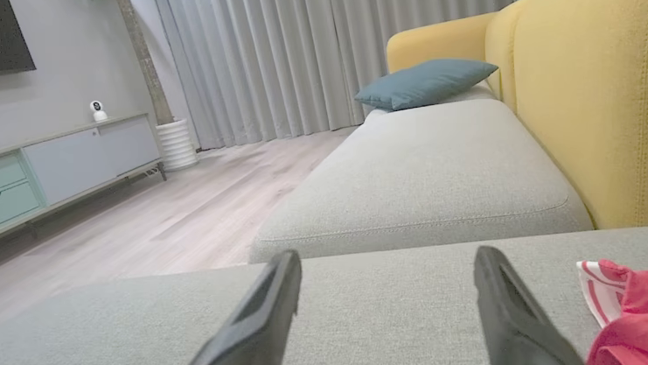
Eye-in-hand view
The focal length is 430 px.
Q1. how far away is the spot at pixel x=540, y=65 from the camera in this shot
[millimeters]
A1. 990 millimeters

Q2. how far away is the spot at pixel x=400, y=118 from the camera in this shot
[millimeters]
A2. 1405 millimeters

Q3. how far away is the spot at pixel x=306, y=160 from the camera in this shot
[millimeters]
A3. 2994 millimeters

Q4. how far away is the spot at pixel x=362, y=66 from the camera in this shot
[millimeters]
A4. 3848 millimeters

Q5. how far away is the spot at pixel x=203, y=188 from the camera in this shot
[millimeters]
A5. 2807 millimeters

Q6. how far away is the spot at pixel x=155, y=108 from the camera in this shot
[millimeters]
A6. 3722 millimeters

